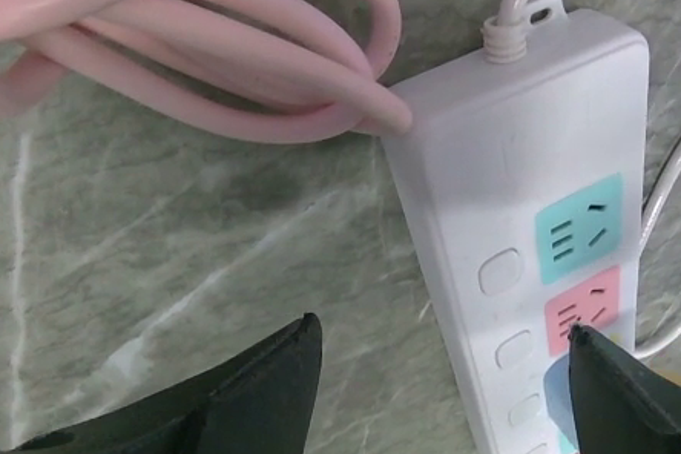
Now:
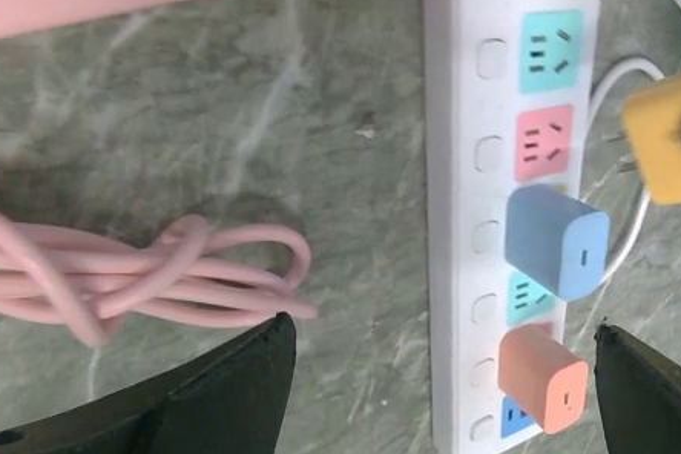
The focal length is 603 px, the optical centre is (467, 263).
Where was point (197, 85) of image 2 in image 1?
out of view
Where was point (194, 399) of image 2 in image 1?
on the gripper
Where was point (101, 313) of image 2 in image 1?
out of view
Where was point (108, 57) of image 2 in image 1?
out of view
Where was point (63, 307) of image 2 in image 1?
out of view
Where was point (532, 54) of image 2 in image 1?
moved
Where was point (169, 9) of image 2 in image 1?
out of view
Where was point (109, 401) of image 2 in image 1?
on the gripper
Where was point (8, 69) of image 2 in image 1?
out of view
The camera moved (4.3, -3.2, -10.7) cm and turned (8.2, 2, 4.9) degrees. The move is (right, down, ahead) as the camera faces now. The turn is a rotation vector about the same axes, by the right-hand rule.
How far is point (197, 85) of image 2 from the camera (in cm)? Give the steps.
In image 1: out of view, so can't triangulate
Depth ~ 22.2 cm
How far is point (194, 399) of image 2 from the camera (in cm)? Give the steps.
In image 1: it moves with the camera, so can't triangulate
Depth ~ 9.6 cm
